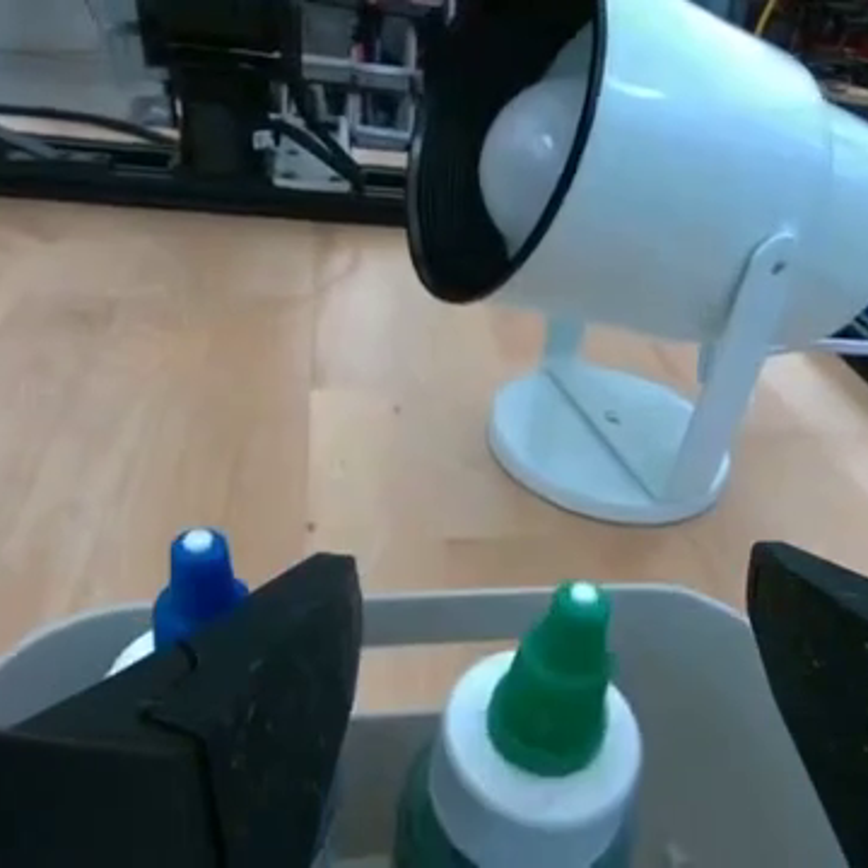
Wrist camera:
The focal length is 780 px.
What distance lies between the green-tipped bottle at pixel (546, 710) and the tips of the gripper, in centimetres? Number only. 2.1
